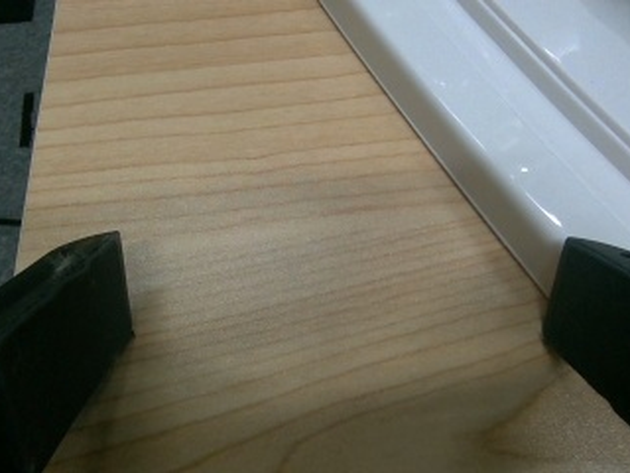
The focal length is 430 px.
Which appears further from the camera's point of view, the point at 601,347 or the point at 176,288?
the point at 176,288

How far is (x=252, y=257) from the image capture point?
0.336ft

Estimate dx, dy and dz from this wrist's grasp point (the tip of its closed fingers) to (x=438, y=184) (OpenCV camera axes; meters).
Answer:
(0.027, -0.020, 0.001)

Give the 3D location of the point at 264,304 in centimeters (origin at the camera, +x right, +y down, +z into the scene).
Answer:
(-1.2, 1.6, 9.8)

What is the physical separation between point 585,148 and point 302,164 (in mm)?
74

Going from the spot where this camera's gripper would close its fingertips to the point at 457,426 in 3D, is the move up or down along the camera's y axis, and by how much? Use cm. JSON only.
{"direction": "down", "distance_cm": 3.3}

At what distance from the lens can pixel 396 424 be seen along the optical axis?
3.50 inches

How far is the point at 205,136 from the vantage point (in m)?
0.116

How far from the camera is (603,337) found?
7.1 cm

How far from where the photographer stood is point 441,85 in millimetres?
116

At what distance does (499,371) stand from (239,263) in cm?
6.3

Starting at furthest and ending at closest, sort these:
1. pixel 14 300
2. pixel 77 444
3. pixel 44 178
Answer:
pixel 44 178
pixel 77 444
pixel 14 300

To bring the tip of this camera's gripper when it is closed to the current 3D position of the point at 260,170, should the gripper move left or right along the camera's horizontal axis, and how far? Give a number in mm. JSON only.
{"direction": "left", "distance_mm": 20}

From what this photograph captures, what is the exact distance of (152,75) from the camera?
125mm

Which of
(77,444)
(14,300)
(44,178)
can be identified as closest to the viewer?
(14,300)

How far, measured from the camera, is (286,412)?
3.49 inches

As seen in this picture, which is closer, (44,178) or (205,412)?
(205,412)

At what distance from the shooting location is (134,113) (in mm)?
119

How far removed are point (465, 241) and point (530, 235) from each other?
0.014 meters

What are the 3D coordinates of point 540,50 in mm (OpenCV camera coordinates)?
(67, -56, 129)

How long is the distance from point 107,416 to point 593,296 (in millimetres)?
94

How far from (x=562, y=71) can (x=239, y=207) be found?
0.102 metres

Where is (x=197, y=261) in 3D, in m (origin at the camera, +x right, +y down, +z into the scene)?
(-0.028, 0.006, 0.102)

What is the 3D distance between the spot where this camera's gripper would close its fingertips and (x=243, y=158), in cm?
3.7

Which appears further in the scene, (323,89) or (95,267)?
(323,89)

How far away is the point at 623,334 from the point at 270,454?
66 millimetres

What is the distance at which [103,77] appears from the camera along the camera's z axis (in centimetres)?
12.3
